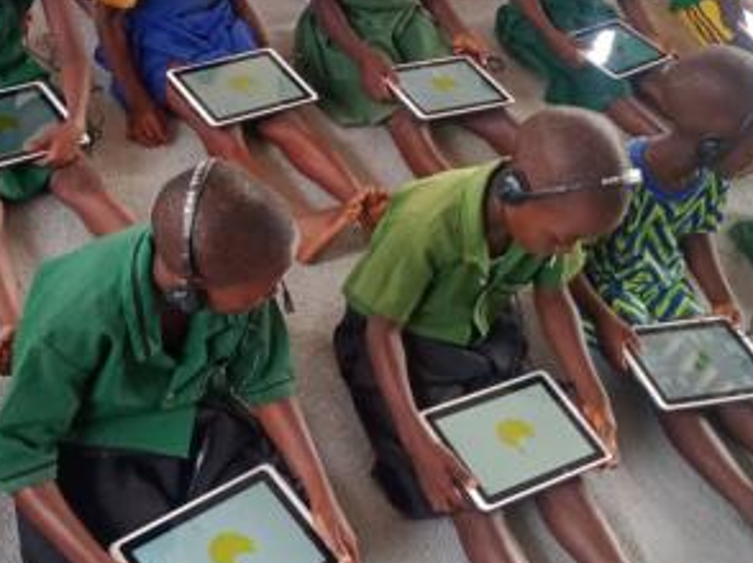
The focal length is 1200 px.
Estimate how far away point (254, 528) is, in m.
1.541
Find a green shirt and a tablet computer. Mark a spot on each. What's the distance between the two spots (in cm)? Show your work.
Green shirt: pixel (121, 364), depth ≈ 148.3 cm
Tablet computer: pixel (229, 561), depth ≈ 150.3 cm
Gap across the image ≈ 28.3 cm
Depth gap = 150.3 - 148.3 = 2.0 cm
Straight-line distance = sqrt(gap across the image^2 + depth gap^2) = sqrt(28.3^2 + 2.0^2) = 28.4 cm
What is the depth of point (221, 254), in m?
1.323
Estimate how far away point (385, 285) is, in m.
1.740
